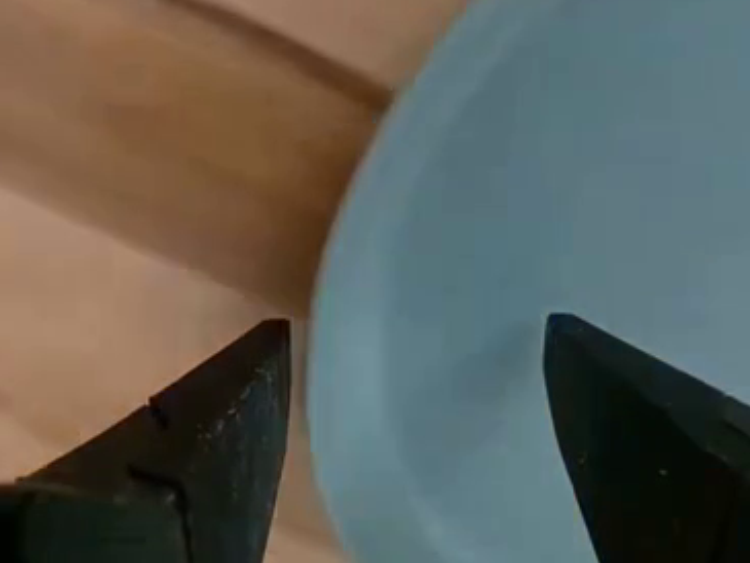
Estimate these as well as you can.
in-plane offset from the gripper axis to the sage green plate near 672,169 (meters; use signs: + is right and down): [0.042, -0.027]
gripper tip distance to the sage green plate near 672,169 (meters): 0.051
